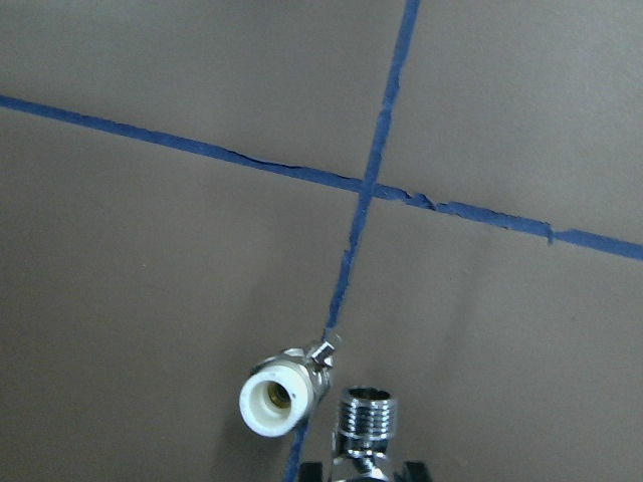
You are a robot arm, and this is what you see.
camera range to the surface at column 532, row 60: 12.6 in.
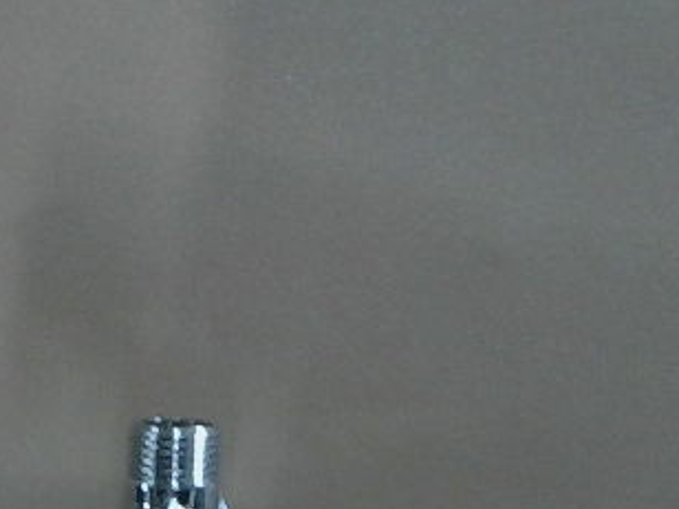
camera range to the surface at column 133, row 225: 10.0 in.
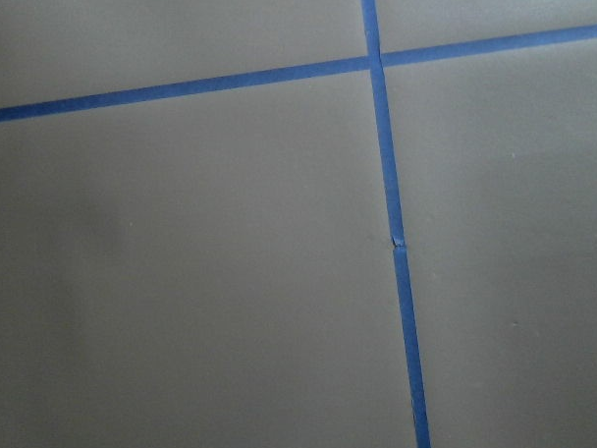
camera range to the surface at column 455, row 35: 13.2 in.
